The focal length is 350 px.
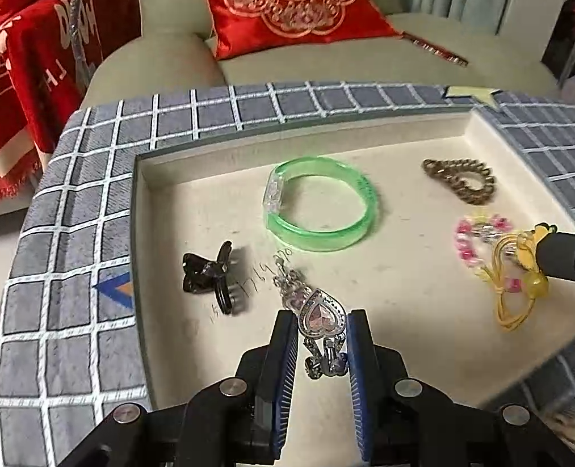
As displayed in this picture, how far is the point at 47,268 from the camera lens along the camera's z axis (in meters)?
0.20

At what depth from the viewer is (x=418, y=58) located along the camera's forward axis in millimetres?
606

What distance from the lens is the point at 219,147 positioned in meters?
0.24

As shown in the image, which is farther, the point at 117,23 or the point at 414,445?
the point at 117,23

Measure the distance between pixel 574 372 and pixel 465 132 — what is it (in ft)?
0.77

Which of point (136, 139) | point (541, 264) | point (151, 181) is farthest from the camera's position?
point (136, 139)

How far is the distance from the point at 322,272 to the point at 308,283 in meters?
0.01

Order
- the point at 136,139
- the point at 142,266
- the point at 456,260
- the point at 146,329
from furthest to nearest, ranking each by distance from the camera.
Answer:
1. the point at 136,139
2. the point at 456,260
3. the point at 142,266
4. the point at 146,329

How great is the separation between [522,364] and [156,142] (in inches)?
12.95

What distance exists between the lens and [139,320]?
0.15 meters

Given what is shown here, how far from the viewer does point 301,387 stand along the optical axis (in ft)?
0.54

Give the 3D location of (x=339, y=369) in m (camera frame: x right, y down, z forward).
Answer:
(0.018, 0.050, 0.121)

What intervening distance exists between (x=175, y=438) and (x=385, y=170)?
0.783 ft

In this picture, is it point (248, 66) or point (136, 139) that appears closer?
point (136, 139)

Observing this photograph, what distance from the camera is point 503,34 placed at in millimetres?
801

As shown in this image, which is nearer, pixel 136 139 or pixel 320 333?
pixel 320 333

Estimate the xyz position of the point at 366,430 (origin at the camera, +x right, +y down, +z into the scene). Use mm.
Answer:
(17, 45, 70)

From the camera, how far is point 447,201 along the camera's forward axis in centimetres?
24.3

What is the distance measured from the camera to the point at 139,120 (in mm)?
309

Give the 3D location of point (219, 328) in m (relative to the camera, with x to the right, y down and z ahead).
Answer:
(-0.037, 0.051, 0.182)

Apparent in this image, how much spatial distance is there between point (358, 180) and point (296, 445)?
0.17 metres

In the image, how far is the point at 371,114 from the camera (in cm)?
26.1

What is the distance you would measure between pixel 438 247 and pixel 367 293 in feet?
0.21
